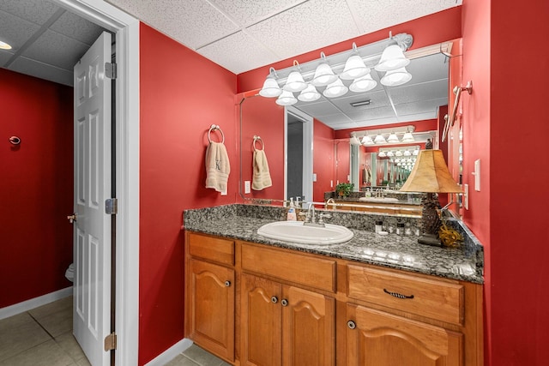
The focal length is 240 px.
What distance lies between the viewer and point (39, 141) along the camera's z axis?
2260 mm

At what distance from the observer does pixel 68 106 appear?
243 cm

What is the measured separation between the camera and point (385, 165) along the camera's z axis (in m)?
1.66

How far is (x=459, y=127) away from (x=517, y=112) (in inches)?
25.0

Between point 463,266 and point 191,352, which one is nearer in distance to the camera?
point 463,266

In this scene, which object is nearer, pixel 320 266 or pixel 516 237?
pixel 516 237

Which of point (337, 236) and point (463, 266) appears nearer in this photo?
point (463, 266)

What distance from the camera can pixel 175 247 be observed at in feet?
5.54

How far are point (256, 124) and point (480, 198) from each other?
1.66 meters

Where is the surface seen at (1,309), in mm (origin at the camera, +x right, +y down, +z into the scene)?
(-2298, 1061, 2045)

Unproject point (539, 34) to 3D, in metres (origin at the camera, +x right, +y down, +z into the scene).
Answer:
(0.77, -0.43, 0.71)

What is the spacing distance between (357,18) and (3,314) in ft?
11.5

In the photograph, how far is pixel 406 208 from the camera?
153cm

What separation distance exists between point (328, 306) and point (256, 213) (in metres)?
1.06

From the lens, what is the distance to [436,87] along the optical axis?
57.7 inches

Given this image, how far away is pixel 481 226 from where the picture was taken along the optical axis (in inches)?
34.3

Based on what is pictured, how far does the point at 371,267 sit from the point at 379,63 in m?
1.19

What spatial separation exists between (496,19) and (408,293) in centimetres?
97

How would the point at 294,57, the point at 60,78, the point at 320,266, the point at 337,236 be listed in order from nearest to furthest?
the point at 320,266 < the point at 337,236 < the point at 294,57 < the point at 60,78

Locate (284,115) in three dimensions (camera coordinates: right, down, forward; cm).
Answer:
(8, -56, 200)

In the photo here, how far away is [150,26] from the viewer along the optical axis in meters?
1.53

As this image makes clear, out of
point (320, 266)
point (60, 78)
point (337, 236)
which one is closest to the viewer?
point (320, 266)

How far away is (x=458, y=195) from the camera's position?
1.33m
